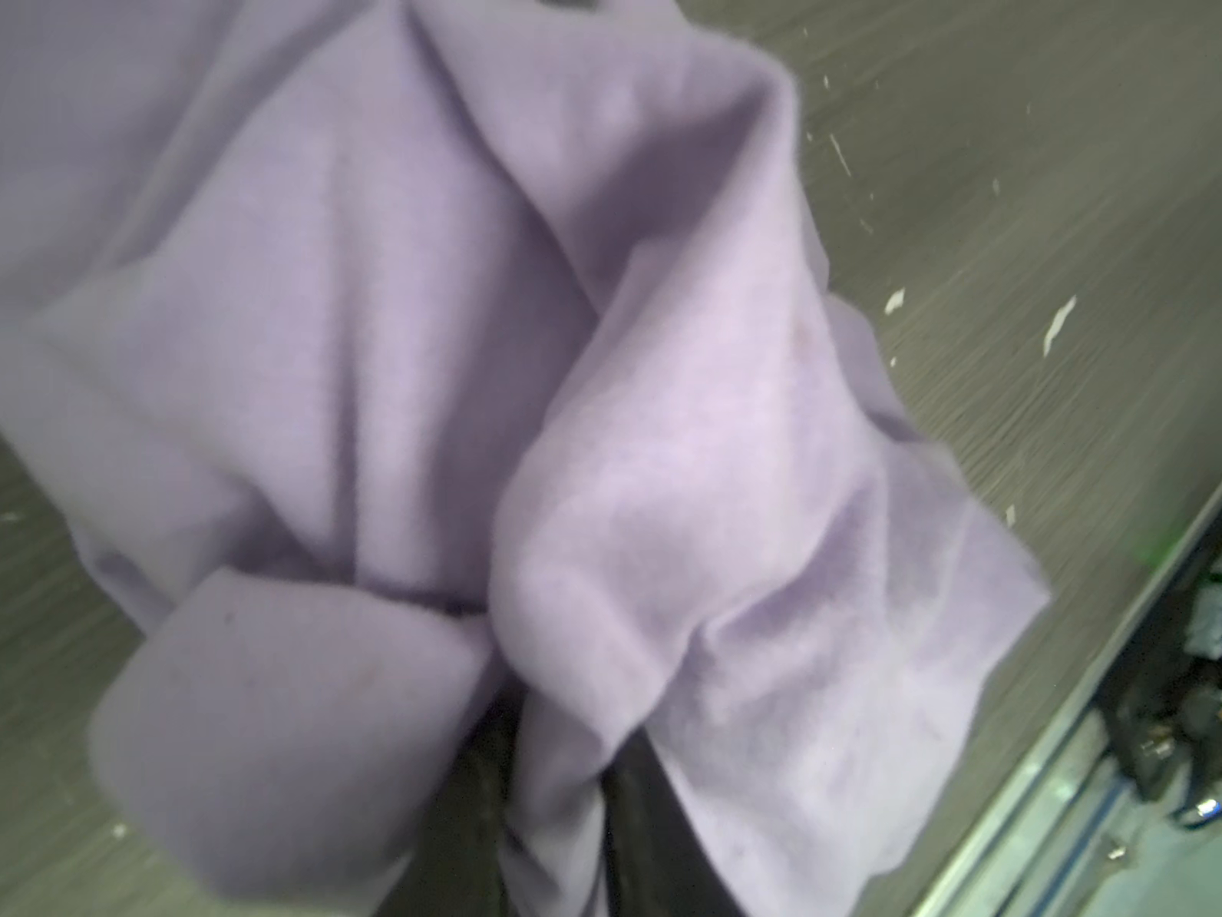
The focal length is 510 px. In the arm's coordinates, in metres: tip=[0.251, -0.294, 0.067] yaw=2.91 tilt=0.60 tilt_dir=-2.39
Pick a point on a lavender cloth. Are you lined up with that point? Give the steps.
Lavender cloth: at (368, 289)
Where the gripper would land, going straight down: (477, 639)
Gap right in the picture ≈ -0.031 m
Gap up in the picture ≈ 0.071 m
Picture right, in the arm's axes = (cos(yaw), sin(yaw)) = (cos(2.91), sin(2.91)) = (-0.973, 0.230)
Picture up, in the arm's axes = (-sin(yaw), cos(yaw)) = (-0.230, -0.973)
Move = gap right × picture right + gap up × picture up = -0.031 × (-0.973, 0.230) + 0.071 × (-0.230, -0.973) = (0.014, -0.076) m
New position = tip + move = (0.251, -0.294) + (0.014, -0.076) = (0.265, -0.370) m
Length of the move = √(0.014² + (-0.076)²) = 0.077 m
Lined up (within 0.02 m)? 0.077 ≥ 0.02, so no
